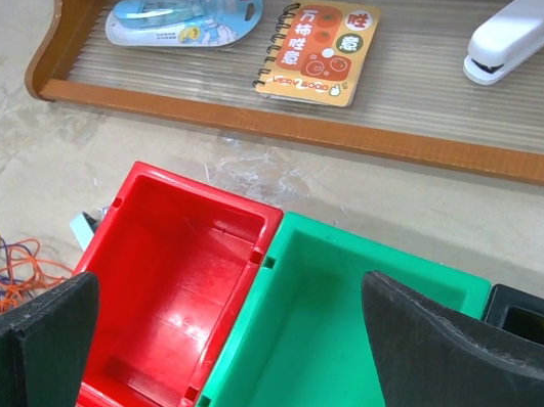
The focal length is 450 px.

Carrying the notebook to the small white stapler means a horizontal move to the right in the frame.
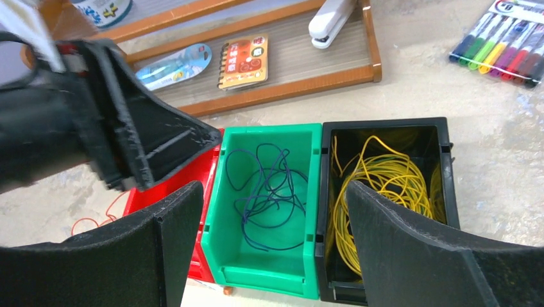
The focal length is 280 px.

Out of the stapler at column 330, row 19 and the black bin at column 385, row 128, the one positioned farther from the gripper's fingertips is the stapler.
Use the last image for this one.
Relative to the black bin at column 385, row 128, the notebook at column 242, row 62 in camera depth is farther.
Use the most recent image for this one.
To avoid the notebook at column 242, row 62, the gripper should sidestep right.
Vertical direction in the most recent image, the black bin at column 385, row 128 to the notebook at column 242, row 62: up.
